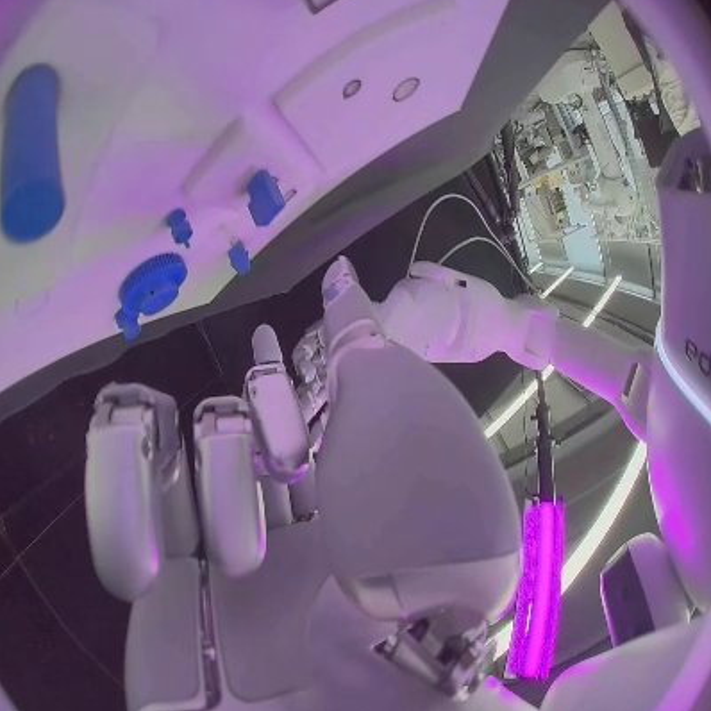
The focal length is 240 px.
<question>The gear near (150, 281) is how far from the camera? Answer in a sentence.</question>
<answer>The gear near (150, 281) has a depth from the camera of 0.140m.</answer>
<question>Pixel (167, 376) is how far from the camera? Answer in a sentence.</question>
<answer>Pixel (167, 376) has a depth from the camera of 0.637m.</answer>
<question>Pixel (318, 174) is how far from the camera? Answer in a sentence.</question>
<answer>Pixel (318, 174) has a depth from the camera of 0.201m.</answer>
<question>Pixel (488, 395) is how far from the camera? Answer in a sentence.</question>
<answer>Pixel (488, 395) has a depth from the camera of 1.389m.</answer>
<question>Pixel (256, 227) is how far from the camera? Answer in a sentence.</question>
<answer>Pixel (256, 227) has a depth from the camera of 0.230m.</answer>
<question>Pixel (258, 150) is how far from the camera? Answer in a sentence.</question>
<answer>Pixel (258, 150) has a depth from the camera of 0.123m.</answer>
